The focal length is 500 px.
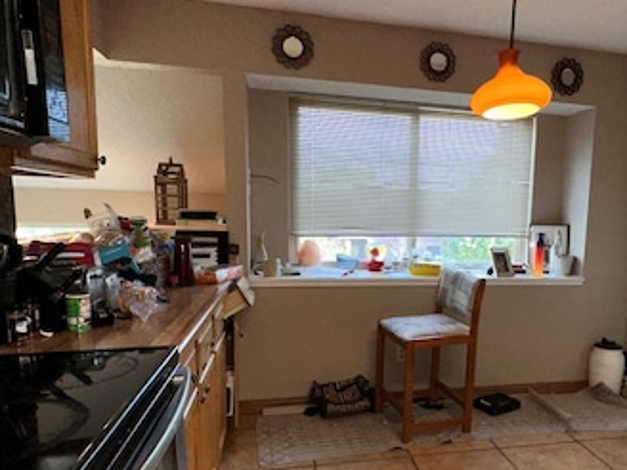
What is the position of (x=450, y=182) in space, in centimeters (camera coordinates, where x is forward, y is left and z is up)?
(343, -97, 35)

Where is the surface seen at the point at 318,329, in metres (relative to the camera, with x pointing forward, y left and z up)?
(3.08, -0.05, -0.59)

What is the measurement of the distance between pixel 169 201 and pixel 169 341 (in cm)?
219

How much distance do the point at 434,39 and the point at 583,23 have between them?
82 cm

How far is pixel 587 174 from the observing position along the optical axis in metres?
3.13

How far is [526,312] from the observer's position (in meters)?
3.15

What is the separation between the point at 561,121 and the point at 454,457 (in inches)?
96.8

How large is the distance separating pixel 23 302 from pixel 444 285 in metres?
2.12

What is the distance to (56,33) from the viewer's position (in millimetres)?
1428

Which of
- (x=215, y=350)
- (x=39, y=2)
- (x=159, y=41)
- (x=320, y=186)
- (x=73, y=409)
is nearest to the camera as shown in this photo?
(x=73, y=409)

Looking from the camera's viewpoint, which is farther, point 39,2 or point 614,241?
point 614,241

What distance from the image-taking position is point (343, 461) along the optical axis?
245 cm

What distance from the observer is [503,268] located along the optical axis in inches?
126

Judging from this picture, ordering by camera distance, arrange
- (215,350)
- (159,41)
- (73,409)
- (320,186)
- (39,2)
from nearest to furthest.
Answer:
(73,409) → (39,2) → (215,350) → (159,41) → (320,186)

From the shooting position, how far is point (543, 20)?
2669mm

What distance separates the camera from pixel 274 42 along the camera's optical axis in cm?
289

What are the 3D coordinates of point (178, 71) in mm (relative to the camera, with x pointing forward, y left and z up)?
(3082, 695, 873)

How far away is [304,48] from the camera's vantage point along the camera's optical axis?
2.89m

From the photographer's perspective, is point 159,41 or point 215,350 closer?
point 215,350

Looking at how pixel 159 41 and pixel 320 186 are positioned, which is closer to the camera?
pixel 159 41

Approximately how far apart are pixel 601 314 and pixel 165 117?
3.20 meters

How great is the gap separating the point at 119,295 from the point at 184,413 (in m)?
0.70

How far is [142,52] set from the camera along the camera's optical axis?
9.29 ft
